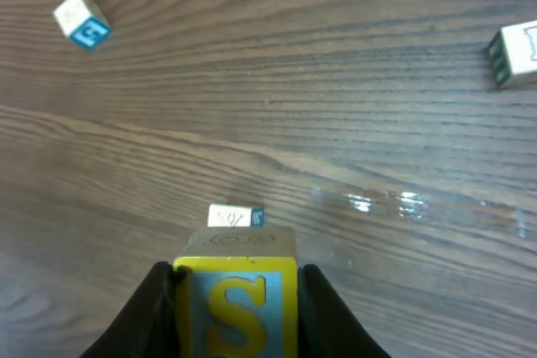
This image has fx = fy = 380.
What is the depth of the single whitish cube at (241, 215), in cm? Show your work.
Actual span ≈ 3.9 cm
Edge pixels: (208, 214), (263, 217)
Span in the image = √((263 - 208)² + (217 - 214)²) = 55 px
Depth = focal length · actual span / span in the image = 380 · 3.9 / 55 = 26.9 cm
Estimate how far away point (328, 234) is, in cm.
26.6
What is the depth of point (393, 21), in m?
0.27
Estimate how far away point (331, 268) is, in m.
0.26
